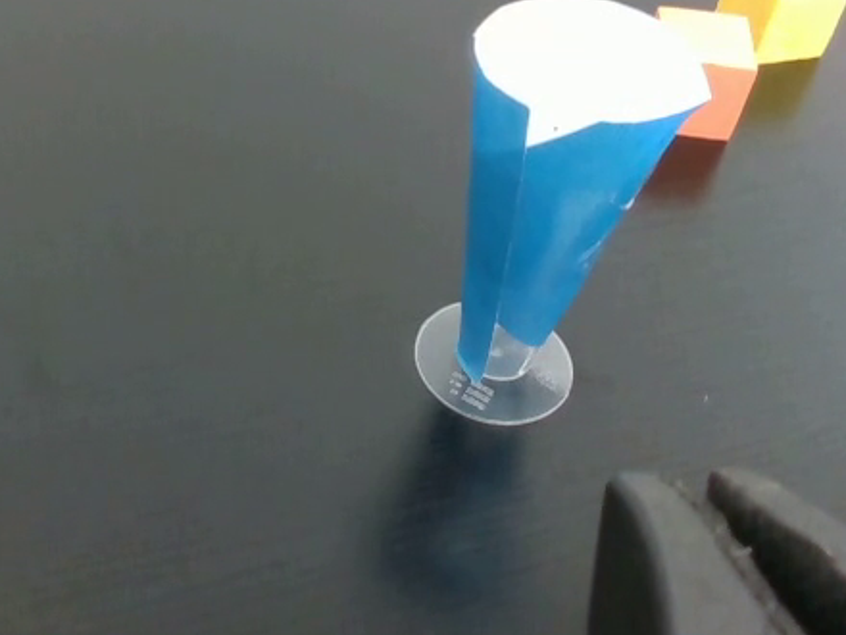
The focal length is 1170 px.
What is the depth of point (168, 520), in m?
0.34
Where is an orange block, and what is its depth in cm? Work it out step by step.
Position in the image: (718, 35)
Opposite edges: (702, 13), (725, 139)
Size in the image = sqrt((725 - 702)**2 + (139 - 13)**2) = 128 px
Actual size ~ 5.1 cm
Depth = focal length * actual size / size in the image = 1170 * 5.1 / 128 = 46.6 cm
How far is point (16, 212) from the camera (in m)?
0.43
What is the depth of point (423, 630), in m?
0.32
